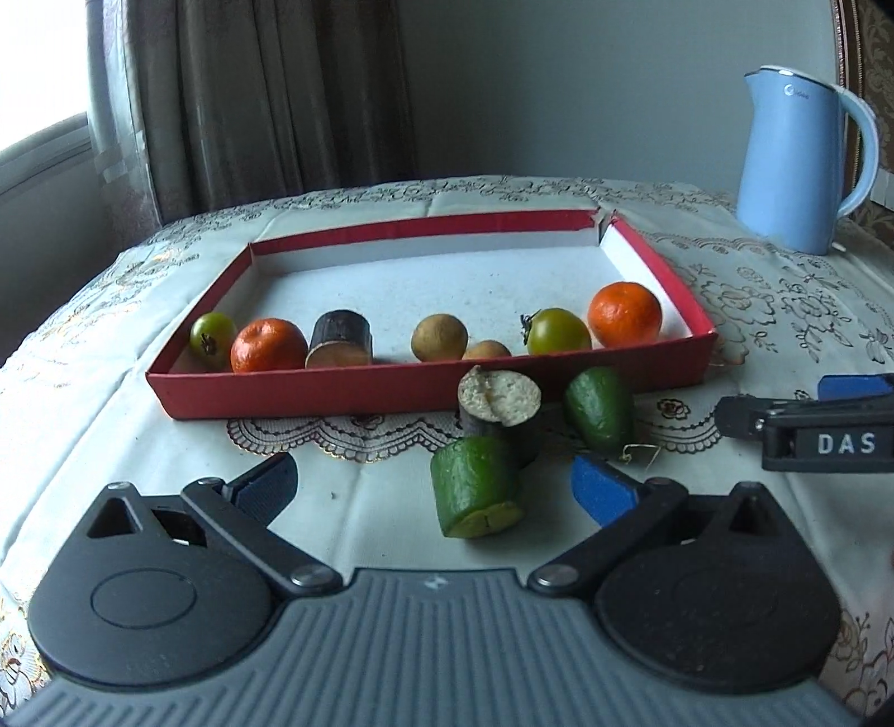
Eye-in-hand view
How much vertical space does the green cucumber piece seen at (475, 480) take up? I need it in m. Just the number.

0.029

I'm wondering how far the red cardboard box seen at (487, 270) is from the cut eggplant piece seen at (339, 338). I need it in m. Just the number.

0.159

